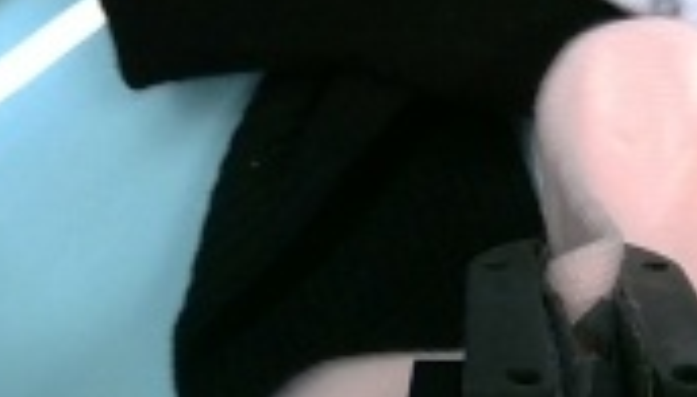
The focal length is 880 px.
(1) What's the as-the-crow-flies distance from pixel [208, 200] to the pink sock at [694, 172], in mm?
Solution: approx. 90 mm
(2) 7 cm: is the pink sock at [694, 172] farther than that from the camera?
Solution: yep
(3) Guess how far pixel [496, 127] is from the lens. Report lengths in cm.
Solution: approx. 15.5 cm
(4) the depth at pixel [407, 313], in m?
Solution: approx. 0.154 m
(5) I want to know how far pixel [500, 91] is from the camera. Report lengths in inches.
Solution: approx. 5.7 in
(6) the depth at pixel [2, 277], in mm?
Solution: approx. 171 mm
